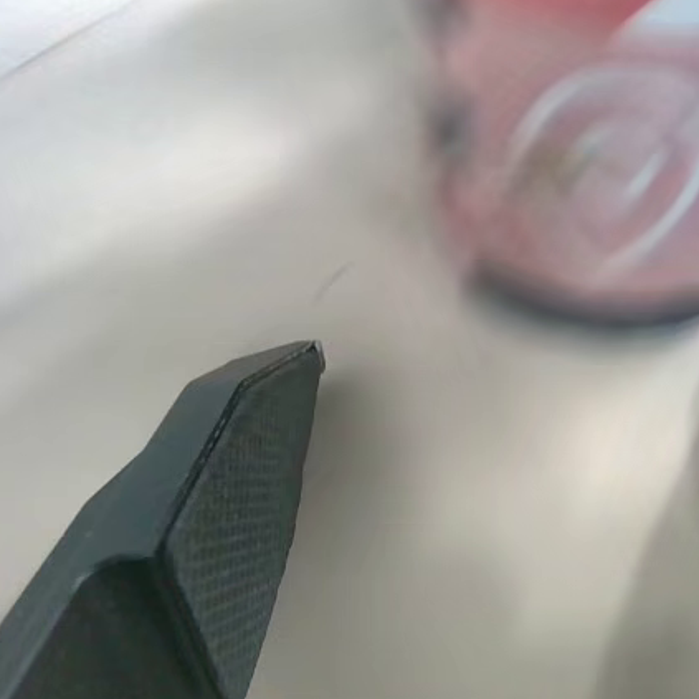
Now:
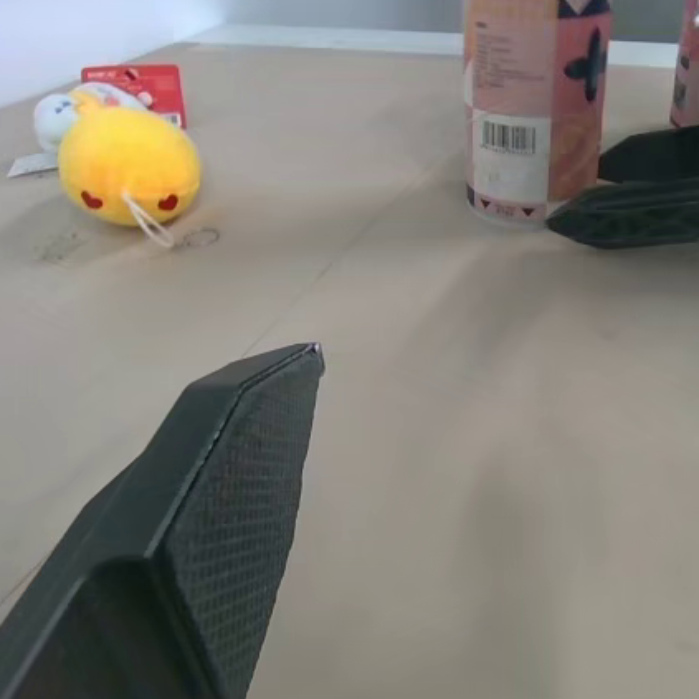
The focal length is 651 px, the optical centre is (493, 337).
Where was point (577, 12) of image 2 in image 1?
out of view
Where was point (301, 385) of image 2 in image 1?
on the gripper
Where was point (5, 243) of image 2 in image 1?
out of view
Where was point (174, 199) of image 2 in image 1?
out of view
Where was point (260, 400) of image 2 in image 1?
on the gripper
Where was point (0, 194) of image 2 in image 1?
out of view
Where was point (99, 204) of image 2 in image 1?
out of view
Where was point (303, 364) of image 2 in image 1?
on the gripper
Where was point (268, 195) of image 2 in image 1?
out of view
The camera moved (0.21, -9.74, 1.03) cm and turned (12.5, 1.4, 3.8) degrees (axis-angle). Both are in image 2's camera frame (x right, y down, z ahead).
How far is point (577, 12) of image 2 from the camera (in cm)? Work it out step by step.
Match in image 1: out of view, so can't triangulate
Depth by eye ≈ 26.9 cm
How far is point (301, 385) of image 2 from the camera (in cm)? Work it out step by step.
Match in image 1: it moves with the camera, so can't triangulate
Depth by eye ≈ 9.2 cm
